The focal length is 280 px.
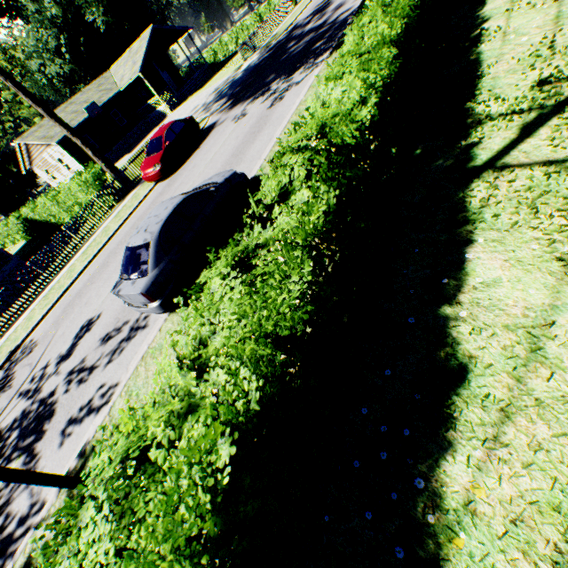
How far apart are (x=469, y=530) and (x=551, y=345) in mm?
1979

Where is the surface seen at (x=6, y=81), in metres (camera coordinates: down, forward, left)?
(-10.86, 15.20, 14.85)

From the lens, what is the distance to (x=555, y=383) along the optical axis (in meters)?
2.79

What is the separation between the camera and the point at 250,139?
12219 millimetres

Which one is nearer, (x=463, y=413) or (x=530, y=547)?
(x=530, y=547)

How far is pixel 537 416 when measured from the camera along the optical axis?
107 inches

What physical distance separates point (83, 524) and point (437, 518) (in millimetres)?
3027

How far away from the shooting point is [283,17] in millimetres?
31016

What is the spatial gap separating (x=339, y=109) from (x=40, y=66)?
208 ft

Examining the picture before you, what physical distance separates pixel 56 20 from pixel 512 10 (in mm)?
57004

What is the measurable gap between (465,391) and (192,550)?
9.64 ft

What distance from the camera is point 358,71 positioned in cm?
489

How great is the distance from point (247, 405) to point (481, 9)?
12619 millimetres

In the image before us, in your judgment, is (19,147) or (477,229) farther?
(19,147)

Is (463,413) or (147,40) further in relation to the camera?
(147,40)

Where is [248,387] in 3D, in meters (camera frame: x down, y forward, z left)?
(0.85, 2.34, 0.29)

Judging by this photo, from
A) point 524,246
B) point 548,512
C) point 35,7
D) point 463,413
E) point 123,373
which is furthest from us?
point 35,7

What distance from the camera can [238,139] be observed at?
517 inches

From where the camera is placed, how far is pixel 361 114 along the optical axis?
4.14 metres

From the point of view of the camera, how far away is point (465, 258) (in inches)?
159

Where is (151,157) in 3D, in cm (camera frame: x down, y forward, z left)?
(-691, 1552, 725)

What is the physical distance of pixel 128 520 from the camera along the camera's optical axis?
211 centimetres

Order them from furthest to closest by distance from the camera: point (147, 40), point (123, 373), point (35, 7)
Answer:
point (35, 7) → point (147, 40) → point (123, 373)
